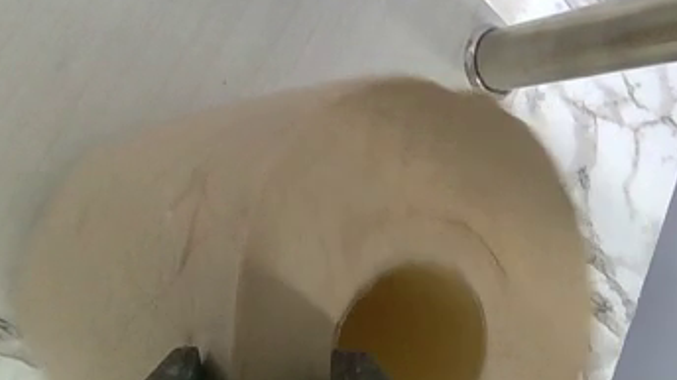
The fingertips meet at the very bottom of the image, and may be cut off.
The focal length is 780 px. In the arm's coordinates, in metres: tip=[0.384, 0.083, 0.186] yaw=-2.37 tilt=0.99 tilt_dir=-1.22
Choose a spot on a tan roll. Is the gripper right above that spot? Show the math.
Tan roll: pixel (388, 217)
Spot straight below the gripper: (267, 364)
Gap right in the picture ≈ 0.022 m
Gap up in the picture ≈ 0.029 m
Picture right, in the arm's axes = (cos(yaw), sin(yaw)) = (cos(-2.37), sin(-2.37)) = (-0.717, -0.697)
Picture up, in the arm's axes = (-sin(yaw), cos(yaw)) = (0.697, -0.717)
Move = gap right · picture right + gap up · picture up = 0.022 · (-0.717, -0.697) + 0.029 · (0.697, -0.717) = (0.004, -0.036) m
Target = tip + move = (0.384, 0.083) + (0.004, -0.036) = (0.388, 0.047) m
Distance to move = √(0.004² + (-0.036)²) = 0.036 m
Lined up (within 0.02 m)? 0.036 ≥ 0.02, so no
